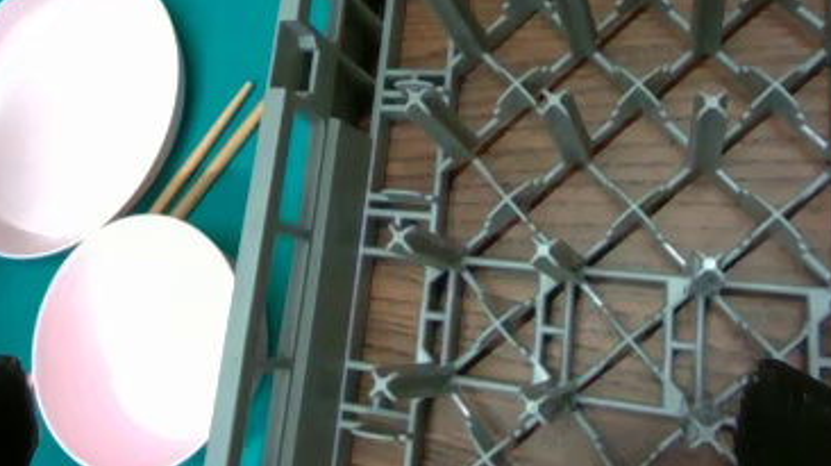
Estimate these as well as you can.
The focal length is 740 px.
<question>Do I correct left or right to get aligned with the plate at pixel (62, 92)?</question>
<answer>The plate at pixel (62, 92)? left.</answer>
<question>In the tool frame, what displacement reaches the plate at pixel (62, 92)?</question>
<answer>The gripper should go 20.7 centimeters left, 10.4 centimeters down and 36.3 centimeters forward.</answer>
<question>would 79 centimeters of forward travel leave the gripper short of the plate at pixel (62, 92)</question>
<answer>No.</answer>
